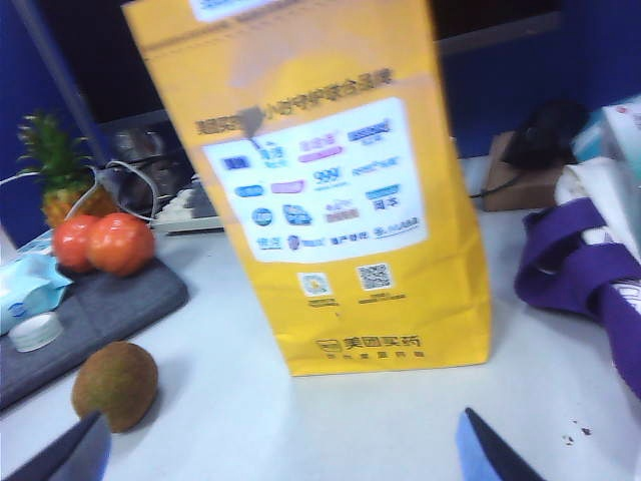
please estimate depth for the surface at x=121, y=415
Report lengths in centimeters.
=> 34.9cm
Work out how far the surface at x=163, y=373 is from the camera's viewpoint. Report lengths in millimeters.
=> 418mm
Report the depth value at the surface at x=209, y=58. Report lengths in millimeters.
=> 241mm
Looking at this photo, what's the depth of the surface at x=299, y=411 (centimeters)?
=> 33.4cm
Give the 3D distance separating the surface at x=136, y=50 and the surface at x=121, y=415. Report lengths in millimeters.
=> 460mm
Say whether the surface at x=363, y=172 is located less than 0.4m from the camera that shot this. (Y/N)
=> Y
